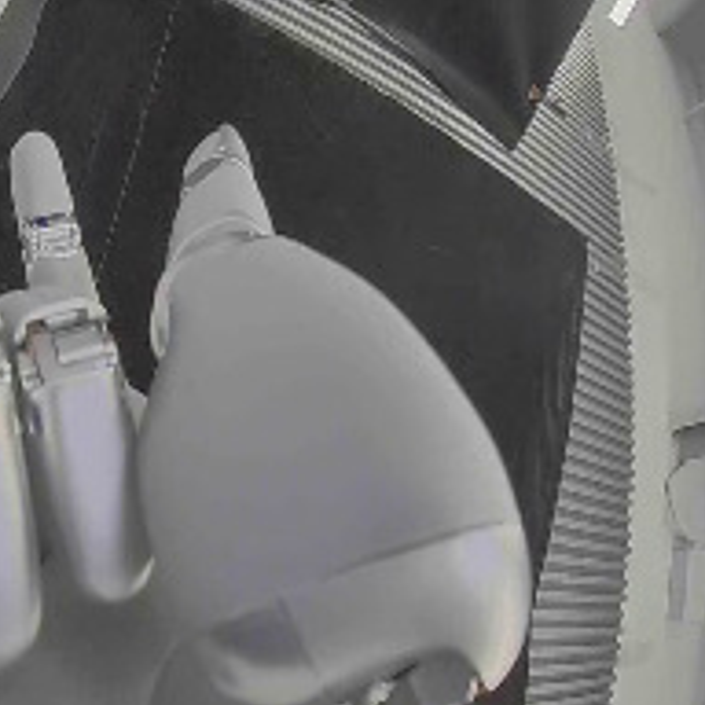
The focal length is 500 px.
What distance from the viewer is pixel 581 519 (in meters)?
1.223

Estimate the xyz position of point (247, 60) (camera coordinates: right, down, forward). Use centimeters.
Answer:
(-18.6, -44.8, 86.7)

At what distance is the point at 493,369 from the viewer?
3.586 ft

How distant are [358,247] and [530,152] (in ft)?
2.131

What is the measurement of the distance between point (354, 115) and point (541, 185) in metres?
0.603

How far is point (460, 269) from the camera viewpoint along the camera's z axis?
1.071 m

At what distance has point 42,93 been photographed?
0.652 m

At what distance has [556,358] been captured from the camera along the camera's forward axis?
47.67 inches

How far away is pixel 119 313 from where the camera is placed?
725mm

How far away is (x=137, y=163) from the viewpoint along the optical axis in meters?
0.751

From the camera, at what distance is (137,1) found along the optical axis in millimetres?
749

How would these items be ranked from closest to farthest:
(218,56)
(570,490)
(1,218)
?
1. (1,218)
2. (218,56)
3. (570,490)

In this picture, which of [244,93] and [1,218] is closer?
[1,218]

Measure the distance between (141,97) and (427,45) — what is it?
68.7 centimetres

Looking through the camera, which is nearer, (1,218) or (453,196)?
(1,218)

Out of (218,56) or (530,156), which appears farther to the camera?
(530,156)

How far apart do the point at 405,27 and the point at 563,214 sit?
609 mm

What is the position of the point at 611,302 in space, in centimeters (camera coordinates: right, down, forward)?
(76.5, -8.5, 140.8)

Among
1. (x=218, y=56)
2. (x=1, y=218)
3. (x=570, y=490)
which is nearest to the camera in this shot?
(x=1, y=218)

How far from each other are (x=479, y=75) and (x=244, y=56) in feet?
2.000

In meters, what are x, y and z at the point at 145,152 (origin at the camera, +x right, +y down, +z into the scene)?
(-0.347, -0.271, 0.758)

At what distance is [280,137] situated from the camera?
0.888 m

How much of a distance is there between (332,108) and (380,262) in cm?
26.6
